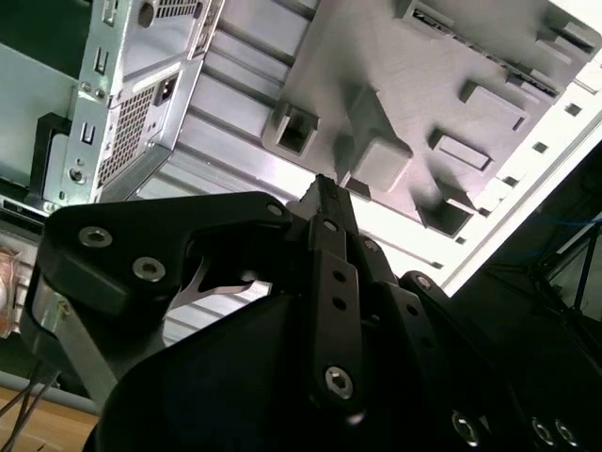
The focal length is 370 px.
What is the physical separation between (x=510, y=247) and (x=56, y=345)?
59.23 inches

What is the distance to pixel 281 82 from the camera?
33.3 centimetres

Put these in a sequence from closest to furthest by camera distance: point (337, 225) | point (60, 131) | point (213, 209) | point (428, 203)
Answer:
point (213, 209) < point (337, 225) < point (60, 131) < point (428, 203)

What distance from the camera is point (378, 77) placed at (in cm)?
31.8

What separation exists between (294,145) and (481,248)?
0.243 m

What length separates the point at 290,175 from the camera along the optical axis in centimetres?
37.7

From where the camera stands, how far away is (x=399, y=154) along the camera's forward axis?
20.8 cm

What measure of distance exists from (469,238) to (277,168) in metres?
0.222

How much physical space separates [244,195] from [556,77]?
0.323 metres

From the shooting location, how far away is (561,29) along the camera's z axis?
0.277m

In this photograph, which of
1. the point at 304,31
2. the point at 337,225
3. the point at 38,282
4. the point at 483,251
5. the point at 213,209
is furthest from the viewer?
the point at 483,251

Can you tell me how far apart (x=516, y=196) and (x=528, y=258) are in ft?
3.848

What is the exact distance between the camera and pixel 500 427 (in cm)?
8.0

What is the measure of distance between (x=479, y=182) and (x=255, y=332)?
346 mm

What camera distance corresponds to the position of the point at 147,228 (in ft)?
0.286

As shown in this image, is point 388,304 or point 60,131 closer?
point 388,304

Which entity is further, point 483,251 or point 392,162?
point 483,251

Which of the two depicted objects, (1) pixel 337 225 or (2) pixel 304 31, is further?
(2) pixel 304 31

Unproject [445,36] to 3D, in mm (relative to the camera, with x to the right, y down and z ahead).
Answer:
(117, -150, 297)

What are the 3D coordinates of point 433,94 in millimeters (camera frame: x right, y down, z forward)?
(116, -111, 322)

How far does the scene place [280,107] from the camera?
336 millimetres

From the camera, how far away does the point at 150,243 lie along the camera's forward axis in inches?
3.29

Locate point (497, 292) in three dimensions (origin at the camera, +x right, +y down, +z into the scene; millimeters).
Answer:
(761, 268, 1429)
